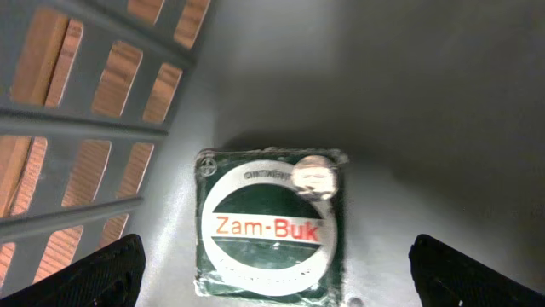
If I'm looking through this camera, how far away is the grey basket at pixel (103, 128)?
approx. 98 millimeters

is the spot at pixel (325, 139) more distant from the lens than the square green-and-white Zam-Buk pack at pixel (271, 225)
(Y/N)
Y

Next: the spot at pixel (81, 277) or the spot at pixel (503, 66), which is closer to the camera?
the spot at pixel (81, 277)

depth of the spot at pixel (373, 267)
approx. 125 millimeters

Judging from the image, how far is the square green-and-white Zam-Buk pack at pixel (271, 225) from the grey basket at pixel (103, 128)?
approx. 70 millimeters

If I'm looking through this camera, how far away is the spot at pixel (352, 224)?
approx. 126 millimeters

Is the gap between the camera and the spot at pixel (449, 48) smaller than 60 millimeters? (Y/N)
N

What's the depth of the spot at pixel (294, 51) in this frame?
approx. 126 millimeters

